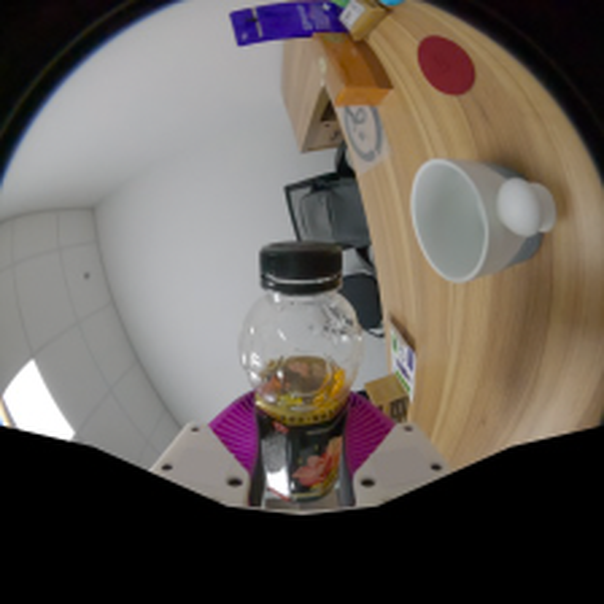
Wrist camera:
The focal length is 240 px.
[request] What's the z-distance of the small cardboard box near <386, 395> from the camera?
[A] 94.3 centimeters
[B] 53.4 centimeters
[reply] [B]
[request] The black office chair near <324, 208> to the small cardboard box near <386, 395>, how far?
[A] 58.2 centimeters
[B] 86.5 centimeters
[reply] [B]
